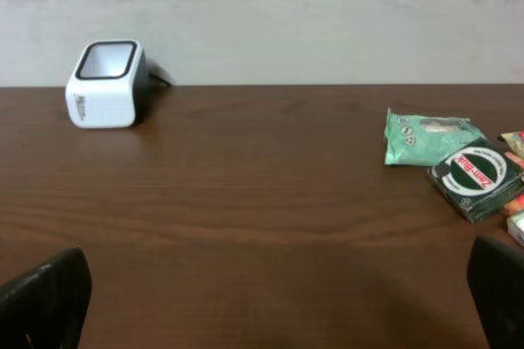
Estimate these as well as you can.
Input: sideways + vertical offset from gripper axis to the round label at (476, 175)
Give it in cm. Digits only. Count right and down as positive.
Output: (19.3, 10.3)
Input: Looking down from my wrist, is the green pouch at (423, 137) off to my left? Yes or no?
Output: no
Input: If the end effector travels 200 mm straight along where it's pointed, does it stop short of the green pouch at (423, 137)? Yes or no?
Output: yes
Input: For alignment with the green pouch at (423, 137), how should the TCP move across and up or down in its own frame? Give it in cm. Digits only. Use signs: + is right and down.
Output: (16.7, 9.6)
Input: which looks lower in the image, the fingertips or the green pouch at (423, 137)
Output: the fingertips
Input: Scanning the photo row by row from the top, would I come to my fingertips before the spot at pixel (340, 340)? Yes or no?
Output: yes
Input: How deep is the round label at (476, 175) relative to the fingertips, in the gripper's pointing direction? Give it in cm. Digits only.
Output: 23.4
